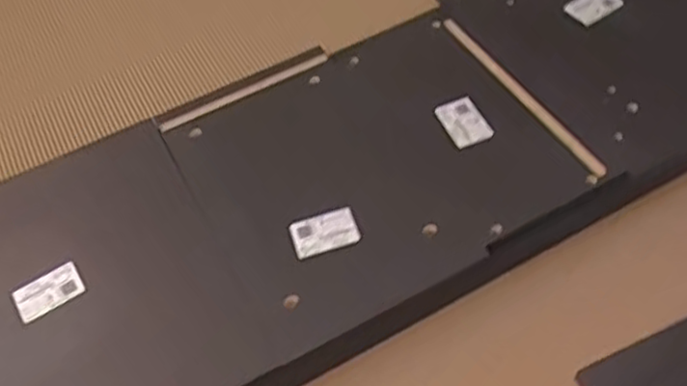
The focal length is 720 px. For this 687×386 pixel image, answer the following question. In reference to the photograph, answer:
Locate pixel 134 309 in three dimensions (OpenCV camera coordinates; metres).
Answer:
(-0.192, 0.107, 0.665)

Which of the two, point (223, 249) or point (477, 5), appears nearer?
point (223, 249)

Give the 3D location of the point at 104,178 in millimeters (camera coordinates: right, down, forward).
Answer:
(-249, -16, 754)

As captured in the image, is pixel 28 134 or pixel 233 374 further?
pixel 28 134

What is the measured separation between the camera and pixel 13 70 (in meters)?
0.93

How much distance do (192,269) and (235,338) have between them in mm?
77

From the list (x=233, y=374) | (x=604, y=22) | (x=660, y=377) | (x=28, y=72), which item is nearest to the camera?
(x=660, y=377)

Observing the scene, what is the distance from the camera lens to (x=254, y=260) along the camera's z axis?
2.243 ft

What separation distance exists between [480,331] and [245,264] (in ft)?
1.08

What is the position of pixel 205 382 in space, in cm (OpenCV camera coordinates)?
(-12.4, 17.0, 64.6)

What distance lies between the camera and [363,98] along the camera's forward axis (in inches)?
31.07

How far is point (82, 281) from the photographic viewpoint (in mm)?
682

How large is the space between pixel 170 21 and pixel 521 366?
2.052 feet

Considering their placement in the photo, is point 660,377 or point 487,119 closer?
point 660,377

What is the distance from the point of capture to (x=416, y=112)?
2.518 ft

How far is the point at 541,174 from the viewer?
2.361 feet

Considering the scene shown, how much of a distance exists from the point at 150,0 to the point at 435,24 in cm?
37.4

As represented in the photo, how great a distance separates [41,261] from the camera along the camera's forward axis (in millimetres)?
700

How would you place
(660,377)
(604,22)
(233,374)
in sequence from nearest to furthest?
1. (660,377)
2. (233,374)
3. (604,22)

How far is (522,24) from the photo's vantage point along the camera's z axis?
34.06 inches

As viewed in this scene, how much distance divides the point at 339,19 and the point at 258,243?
364 mm

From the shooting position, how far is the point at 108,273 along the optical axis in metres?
0.68

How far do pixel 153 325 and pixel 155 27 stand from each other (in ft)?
1.46
